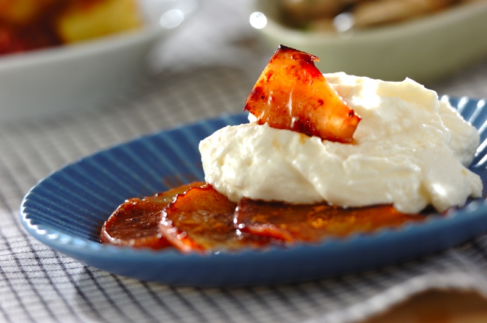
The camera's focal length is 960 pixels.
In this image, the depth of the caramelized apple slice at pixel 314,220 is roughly 30.2 centimetres.
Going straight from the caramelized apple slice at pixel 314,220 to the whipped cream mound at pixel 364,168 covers 2.6 centimetres.
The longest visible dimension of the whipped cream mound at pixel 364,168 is 9.1 centimetres.
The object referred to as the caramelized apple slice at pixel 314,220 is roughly 5.9 centimetres long.
